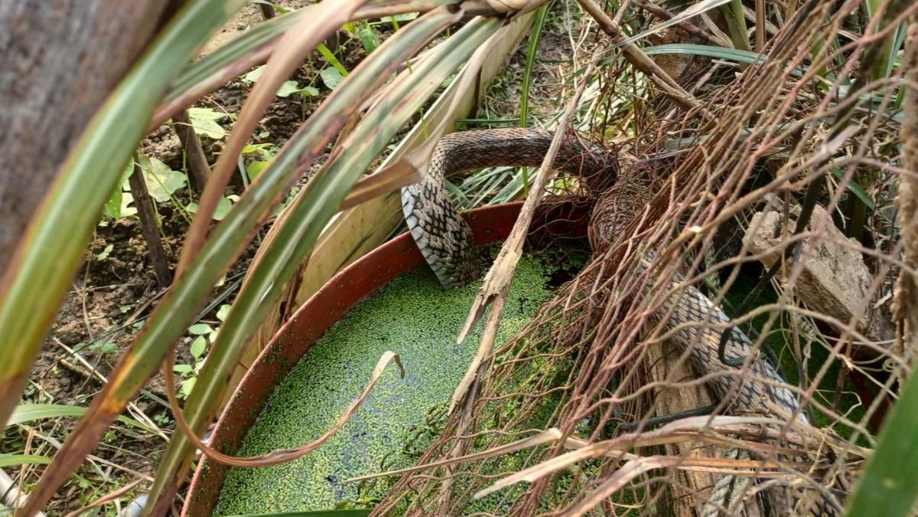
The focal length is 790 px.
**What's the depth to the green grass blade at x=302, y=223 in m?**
0.598 meters

